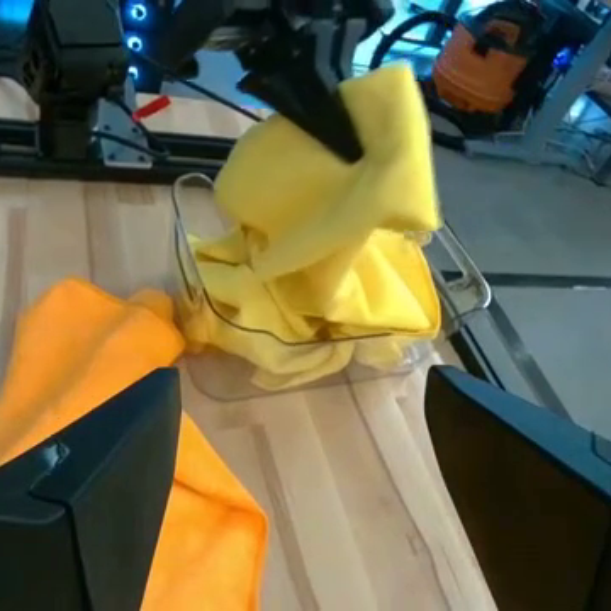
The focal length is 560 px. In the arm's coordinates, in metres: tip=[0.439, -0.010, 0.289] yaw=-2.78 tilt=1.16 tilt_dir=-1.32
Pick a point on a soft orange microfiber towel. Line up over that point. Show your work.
Soft orange microfiber towel: at (95, 340)
Where the gripper would land: below the picture
Error right in the picture ≈ -0.079 m
Error up in the picture ≈ 0.205 m
Picture right, in the arm's axes = (cos(yaw), sin(yaw)) = (cos(-2.78), sin(-2.78)) = (-0.935, -0.354)
Picture up, in the arm's axes = (-sin(yaw), cos(yaw)) = (0.354, -0.935)
Move = error right * picture right + error up * picture up = -0.079 * (-0.935, -0.354) + 0.205 * (0.354, -0.935) = (0.146, -0.164) m
New position = tip + move = (0.439, -0.010) + (0.146, -0.164) = (0.585, -0.174) m
Distance to move = sqrt(0.146^2 + (-0.164)^2) = 0.220 m
Already lined up (within 0.02 m)? 0.220 >= 0.02, so no
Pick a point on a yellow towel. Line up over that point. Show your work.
Yellow towel: at (314, 272)
Where the gripper would land: below the picture
Error right in the picture ≈ 0.063 m
Error up in the picture ≈ 0.226 m
Picture right, in the arm's axes = (cos(yaw), sin(yaw)) = (cos(-2.78), sin(-2.78)) = (-0.935, -0.354)
Picture up, in the arm's axes = (-sin(yaw), cos(yaw)) = (0.354, -0.935)
Move = error right * picture right + error up * picture up = 0.063 * (-0.935, -0.354) + 0.226 * (0.354, -0.935) = (0.021, -0.234) m
New position = tip + move = (0.439, -0.010) + (0.021, -0.234) = (0.460, -0.244) m
Distance to move = sqrt(0.021^2 + (-0.234)^2) = 0.235 m
Already lined up (within 0.02 m)? 0.235 >= 0.02, so no
